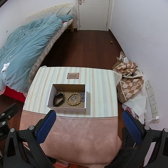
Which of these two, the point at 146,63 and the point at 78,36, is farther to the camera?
the point at 78,36

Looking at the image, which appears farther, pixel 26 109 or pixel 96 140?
pixel 26 109

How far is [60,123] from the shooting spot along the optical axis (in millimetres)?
352

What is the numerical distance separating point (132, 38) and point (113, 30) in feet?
3.44

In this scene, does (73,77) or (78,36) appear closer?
(73,77)

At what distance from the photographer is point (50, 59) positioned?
1.30 m

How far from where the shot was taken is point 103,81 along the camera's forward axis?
1.557ft

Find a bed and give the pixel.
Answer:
(18,51)

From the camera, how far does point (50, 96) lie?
14.24 inches

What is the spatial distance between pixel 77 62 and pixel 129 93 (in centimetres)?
85.9

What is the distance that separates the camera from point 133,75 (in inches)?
29.91

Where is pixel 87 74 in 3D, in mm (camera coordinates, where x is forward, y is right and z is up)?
(507, 22, 61)

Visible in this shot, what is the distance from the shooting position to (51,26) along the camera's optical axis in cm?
83.7

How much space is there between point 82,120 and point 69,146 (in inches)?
6.19

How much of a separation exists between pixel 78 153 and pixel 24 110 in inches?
15.87

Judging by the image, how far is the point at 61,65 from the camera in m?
1.19

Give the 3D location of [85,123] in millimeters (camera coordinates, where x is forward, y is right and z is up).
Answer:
(352, 6, -188)

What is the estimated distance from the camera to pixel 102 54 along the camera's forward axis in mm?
1306
